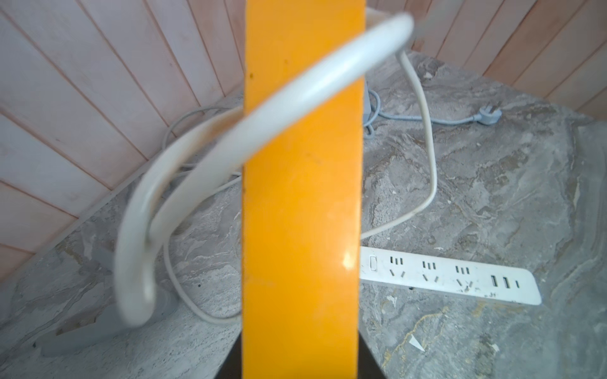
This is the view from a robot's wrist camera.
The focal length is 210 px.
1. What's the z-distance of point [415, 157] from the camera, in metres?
0.38
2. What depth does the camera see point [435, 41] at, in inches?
21
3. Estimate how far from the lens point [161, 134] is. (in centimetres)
40
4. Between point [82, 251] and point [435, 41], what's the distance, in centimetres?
82
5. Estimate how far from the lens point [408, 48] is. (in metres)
0.56
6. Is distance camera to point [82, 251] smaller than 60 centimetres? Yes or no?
yes
